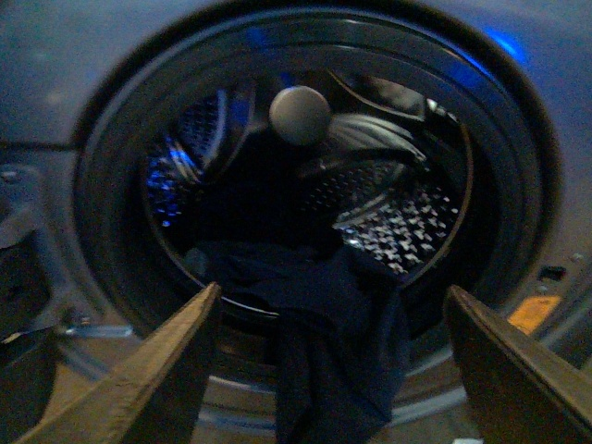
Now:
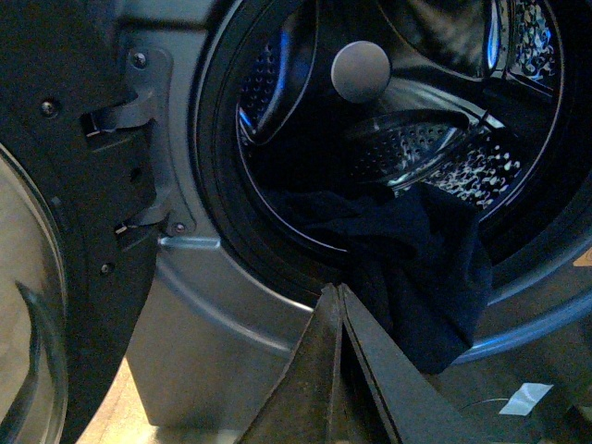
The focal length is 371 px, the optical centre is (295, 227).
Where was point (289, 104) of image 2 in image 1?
[233, 147]
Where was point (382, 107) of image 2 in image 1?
[327, 147]
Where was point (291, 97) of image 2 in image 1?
[232, 141]
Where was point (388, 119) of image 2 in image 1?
[334, 159]
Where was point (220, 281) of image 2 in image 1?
hidden
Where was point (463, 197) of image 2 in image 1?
[409, 240]
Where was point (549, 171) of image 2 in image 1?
[463, 243]
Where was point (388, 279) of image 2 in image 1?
[310, 351]
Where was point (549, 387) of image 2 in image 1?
[482, 441]
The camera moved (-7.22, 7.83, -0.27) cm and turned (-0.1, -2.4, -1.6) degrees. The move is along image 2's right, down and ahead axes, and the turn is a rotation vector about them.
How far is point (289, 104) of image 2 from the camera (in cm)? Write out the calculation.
Match in image 1: (233, 147)
Lens distortion: small
With the camera's turn undone = (233, 147) rotated by (0.1, 2.4, 1.6) degrees = (251, 145)
Disparity in y = 145 - 104 = 41 px
Pixels from centre = 145 - 227 = -82 px
Depth = (focal length * move down - pixels from centre * move ahead) / disparity = (371 * 7.83 - (-82) * (-0.27)) / 41 = (2904.93 - 22.14) / 41 = 2882.79 / 41 = 70.3 cm
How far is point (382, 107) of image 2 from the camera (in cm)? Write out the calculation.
Match in image 1: (327, 147)
Lens distortion: small
With the camera's turn undone = (327, 147) rotated by (0.1, 2.4, 1.6) degrees = (345, 147)
Disparity in y = 147 - 107 = 40 px
Pixels from centre = 147 - 227 = -80 px
Depth = (focal length * move down - pixels from centre * move ahead) / disparity = (371 * 7.83 - (-80) * (-0.27)) / 40 = (2904.93 - 21.6) / 40 = 2883.33 / 40 = 72.1 cm
